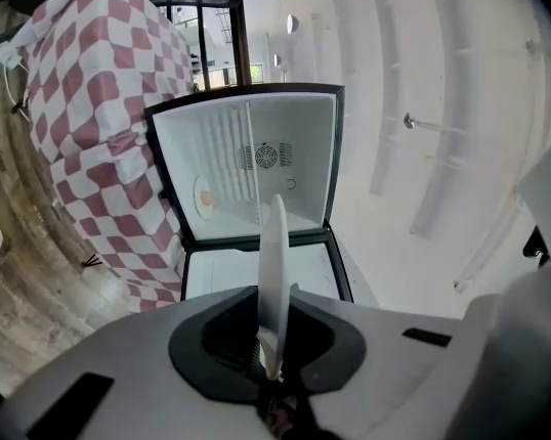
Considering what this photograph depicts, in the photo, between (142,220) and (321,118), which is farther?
(321,118)

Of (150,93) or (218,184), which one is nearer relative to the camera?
(150,93)

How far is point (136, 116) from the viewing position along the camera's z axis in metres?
0.231

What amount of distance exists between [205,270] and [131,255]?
23.2 centimetres

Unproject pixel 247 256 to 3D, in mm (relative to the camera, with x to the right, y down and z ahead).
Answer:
(-76, 100, 410)

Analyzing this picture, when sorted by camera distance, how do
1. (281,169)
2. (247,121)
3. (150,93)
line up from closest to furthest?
(150,93) → (247,121) → (281,169)

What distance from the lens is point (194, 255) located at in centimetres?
38.3

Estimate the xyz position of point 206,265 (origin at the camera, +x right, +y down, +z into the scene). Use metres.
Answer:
(-0.184, 0.124, 0.383)

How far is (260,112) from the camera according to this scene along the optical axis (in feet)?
1.454

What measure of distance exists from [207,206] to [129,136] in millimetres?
338

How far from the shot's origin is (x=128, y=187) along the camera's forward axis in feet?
0.782

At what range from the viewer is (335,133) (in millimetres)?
326

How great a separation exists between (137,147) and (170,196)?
158 millimetres

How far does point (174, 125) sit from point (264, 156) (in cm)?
31.3

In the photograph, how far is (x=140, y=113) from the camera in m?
0.241

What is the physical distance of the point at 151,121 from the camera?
25.0 cm

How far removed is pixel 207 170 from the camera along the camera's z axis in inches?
21.12

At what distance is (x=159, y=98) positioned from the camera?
0.298 m

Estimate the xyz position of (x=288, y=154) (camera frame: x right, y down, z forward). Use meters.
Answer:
(0.049, -0.244, 0.541)

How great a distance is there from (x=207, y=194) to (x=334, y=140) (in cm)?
43.8

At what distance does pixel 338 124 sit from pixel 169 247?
54.0 cm

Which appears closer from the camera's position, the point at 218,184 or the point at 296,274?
the point at 296,274

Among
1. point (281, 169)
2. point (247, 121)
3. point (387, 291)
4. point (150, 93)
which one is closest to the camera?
point (150, 93)
